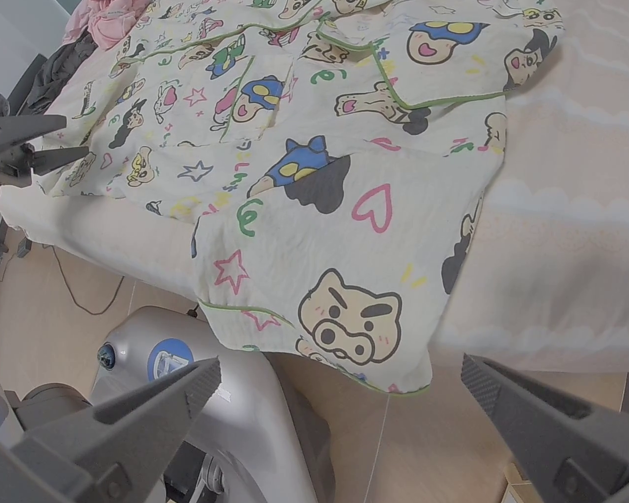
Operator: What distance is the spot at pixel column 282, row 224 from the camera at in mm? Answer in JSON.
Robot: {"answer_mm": 132}
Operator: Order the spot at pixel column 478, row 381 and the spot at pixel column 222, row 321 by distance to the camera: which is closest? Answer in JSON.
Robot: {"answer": "spot at pixel column 478, row 381"}
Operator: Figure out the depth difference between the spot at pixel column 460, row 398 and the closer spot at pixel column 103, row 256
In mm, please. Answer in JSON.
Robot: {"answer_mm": 211}
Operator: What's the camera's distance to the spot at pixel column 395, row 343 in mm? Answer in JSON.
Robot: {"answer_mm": 110}
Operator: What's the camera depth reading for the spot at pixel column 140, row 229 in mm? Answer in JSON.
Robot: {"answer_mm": 189}
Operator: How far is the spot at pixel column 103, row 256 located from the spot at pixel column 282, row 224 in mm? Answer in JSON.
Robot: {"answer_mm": 229}
